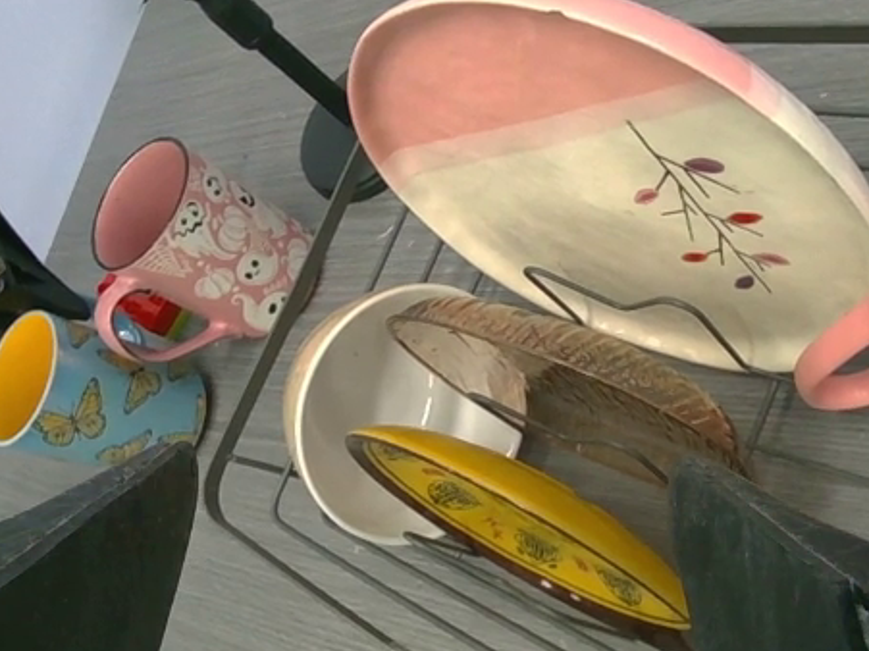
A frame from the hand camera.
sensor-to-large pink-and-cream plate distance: 279 mm
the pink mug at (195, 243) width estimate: 128 mm
